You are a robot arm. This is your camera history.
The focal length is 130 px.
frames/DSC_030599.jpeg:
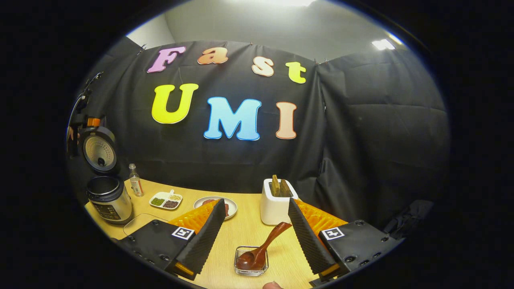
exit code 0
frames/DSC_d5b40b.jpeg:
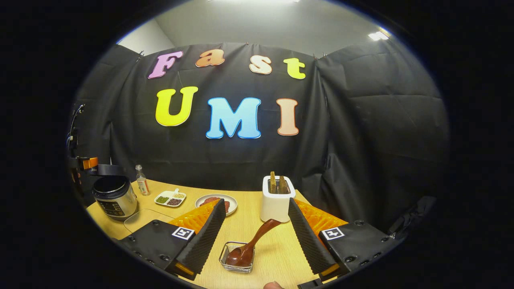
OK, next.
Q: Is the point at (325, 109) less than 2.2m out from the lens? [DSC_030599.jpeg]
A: yep
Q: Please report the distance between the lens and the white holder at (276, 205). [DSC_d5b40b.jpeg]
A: 0.405m
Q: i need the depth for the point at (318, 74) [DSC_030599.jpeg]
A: 0.998m
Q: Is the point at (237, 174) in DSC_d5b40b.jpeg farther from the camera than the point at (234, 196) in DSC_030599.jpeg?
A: yep
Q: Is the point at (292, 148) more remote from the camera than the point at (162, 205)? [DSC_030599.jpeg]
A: yep
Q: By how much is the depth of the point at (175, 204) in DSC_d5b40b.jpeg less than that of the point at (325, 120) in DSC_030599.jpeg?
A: 0.460m
